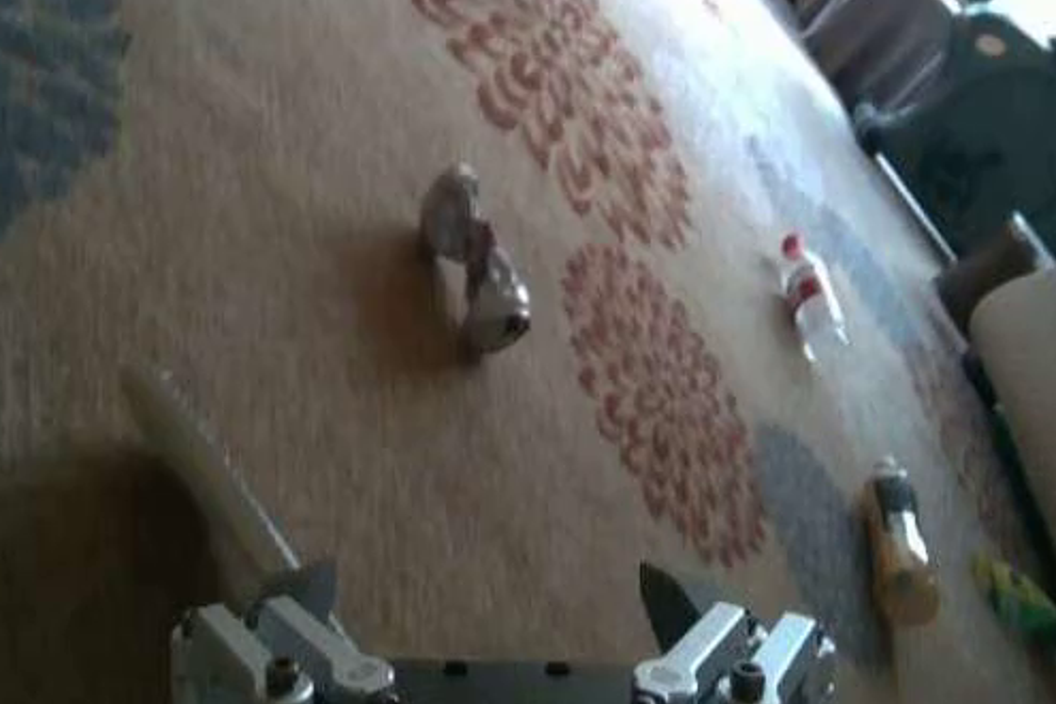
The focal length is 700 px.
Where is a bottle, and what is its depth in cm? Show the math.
Pixel: (809, 291)
Edges: (789, 236), (829, 348)
Size in pixels = sqrt((829 - 789)^2 + (348 - 236)^2) = 119 px
True size ≈ 19.1 cm
Depth = focal length * true size / size in pixels = 700 * 19.1 / 119 = 112.4 cm
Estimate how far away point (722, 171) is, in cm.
121.6
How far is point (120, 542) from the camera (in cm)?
32.5
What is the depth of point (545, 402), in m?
0.583
